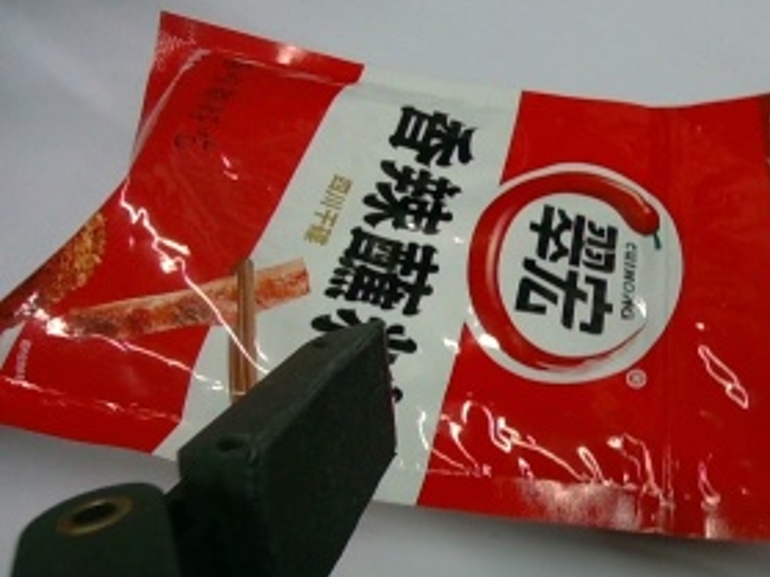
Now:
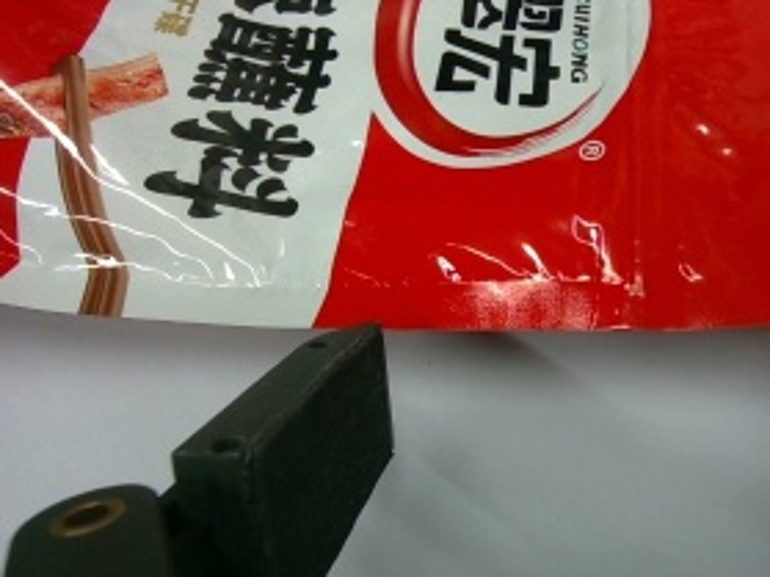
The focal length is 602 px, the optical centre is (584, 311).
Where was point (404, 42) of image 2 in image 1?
[491, 265]
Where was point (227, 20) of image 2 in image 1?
[357, 233]
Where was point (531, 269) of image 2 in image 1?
[589, 474]
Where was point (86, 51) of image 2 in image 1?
[255, 254]
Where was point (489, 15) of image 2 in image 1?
[558, 250]
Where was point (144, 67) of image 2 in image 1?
[294, 269]
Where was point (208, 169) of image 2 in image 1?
hidden
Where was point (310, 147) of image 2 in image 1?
[413, 345]
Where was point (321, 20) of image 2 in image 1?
[427, 239]
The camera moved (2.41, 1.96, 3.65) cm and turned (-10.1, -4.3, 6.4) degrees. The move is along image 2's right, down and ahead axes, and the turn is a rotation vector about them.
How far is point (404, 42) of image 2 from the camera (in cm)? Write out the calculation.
Same point in image 1: (491, 265)
Lens distortion: small
Without the rotation = (491, 265) rotated by (10.1, 4.3, -6.4) degrees = (524, 165)
Disparity in y = 165 - 42 = 123 px
Pixels from centre = 165 - 311 = -146 px
Depth = (focal length · move down - pixels from centre · move ahead) / disparity = (602 · 1.96 - (-146) · 3.65) / 123 = (1179.92 - (-532.9)) / 123 = 1712.82 / 123 = 13.9 cm
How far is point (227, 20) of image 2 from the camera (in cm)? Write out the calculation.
Same point in image 1: (357, 233)
Lens distortion: small
Without the rotation = (357, 233) rotated by (10.1, 4.3, -6.4) degrees = (387, 149)
Disparity in x = 387 - 227 = 160 px
Pixels from centre = 387 - 584 = -197 px
Depth = (focal length · move right - pixels from centre · move ahead) / disparity = (602 · 2.41 - (-197) · 3.65) / 160 = (1450.82 - (-719.05)) / 160 = 2169.87 / 160 = 13.6 cm
